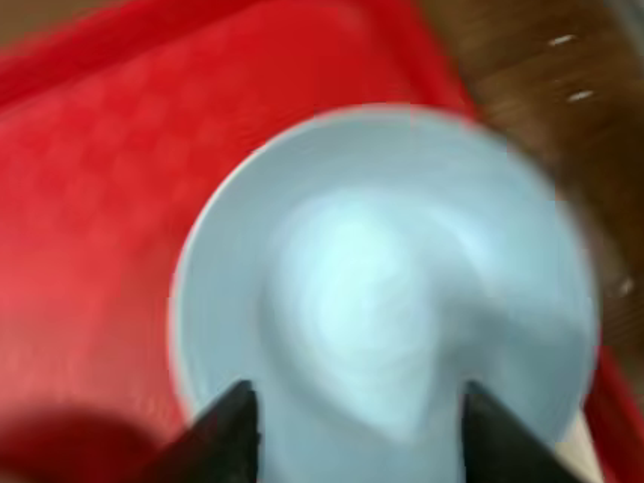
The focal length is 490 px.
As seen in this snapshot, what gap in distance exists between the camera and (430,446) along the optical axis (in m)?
0.167

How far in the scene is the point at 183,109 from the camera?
0.625ft

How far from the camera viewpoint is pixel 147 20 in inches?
7.43

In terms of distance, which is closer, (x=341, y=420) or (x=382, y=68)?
(x=341, y=420)

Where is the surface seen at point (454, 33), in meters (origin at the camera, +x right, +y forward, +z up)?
(0.055, 0.195, 0.085)

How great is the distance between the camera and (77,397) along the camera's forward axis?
18.1cm

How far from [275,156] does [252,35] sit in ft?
0.207

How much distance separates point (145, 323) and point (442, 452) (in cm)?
11.5

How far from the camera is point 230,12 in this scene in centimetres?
19.4

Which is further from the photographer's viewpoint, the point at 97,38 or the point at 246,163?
the point at 97,38

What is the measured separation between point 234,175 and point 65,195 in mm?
71

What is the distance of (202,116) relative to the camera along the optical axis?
190mm

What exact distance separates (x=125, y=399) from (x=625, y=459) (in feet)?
0.593

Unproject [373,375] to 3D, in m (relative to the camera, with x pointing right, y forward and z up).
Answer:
(0.018, 0.171, -0.047)

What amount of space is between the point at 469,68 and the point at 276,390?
0.474ft

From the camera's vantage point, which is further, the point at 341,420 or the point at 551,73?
the point at 551,73

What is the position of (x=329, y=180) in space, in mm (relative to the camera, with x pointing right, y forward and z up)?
(3, 169, 21)

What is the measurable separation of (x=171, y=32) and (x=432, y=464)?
0.610 ft

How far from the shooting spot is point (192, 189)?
0.187 meters

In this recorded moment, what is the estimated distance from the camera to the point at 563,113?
0.628 ft

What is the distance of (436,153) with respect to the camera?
14.9 centimetres
